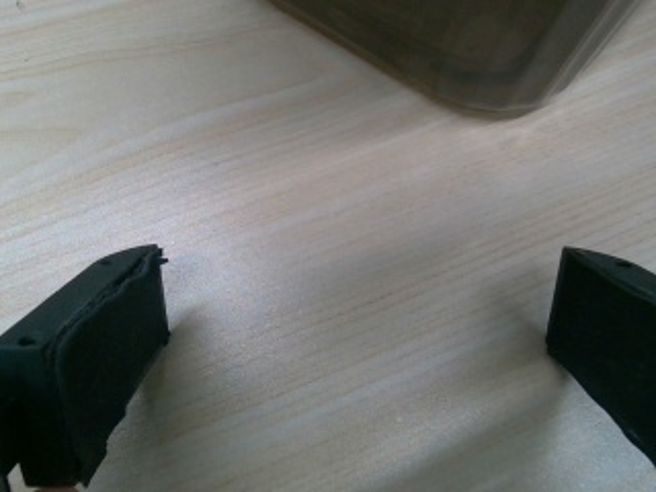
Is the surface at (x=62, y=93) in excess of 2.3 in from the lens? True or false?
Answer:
True
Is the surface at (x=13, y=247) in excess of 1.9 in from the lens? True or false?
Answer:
True
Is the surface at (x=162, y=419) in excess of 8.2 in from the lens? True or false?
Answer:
False
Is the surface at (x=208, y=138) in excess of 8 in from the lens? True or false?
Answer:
False
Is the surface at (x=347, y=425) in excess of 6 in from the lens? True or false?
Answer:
False
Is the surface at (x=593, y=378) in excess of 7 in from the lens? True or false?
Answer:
False
